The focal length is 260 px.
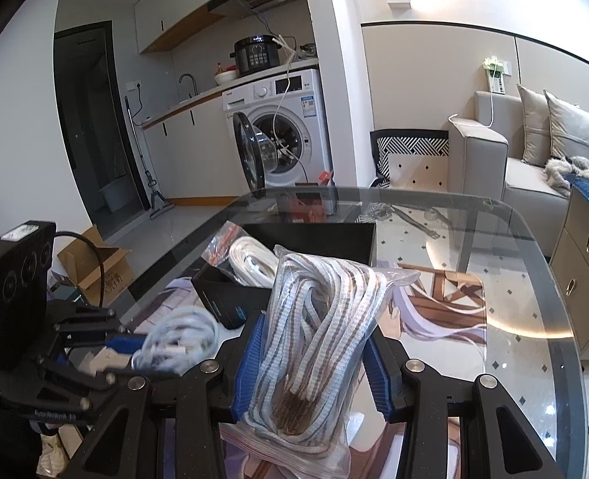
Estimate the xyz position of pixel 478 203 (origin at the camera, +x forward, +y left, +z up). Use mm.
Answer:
(443, -396, 85)

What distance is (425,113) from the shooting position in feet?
4.422

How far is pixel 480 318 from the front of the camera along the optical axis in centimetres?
20.8

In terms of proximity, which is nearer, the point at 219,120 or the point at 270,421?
the point at 270,421

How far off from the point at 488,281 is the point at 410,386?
0.281m

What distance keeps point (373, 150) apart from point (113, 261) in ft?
5.519

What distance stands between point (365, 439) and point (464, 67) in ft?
5.948

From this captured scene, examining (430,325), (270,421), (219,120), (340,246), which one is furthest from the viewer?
(219,120)

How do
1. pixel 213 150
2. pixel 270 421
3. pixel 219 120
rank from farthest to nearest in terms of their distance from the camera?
pixel 213 150
pixel 219 120
pixel 270 421

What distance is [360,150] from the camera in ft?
4.357

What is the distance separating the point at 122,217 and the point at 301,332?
292.0 cm

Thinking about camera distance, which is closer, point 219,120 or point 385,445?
point 385,445

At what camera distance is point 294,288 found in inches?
4.25

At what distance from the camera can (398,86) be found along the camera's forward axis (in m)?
1.332

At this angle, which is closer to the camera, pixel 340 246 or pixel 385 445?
pixel 385 445

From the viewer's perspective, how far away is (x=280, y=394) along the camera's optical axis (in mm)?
93

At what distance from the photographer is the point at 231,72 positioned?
1334 mm

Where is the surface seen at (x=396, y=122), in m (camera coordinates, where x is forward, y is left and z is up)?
(1.485, -0.671, 0.796)

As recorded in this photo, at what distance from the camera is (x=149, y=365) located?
133 mm

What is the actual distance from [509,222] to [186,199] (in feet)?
7.558

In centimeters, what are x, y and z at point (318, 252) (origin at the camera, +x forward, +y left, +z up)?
(31.4, -3.0, -1.6)

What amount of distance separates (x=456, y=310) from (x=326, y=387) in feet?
0.721

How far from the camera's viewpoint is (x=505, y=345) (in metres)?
0.171
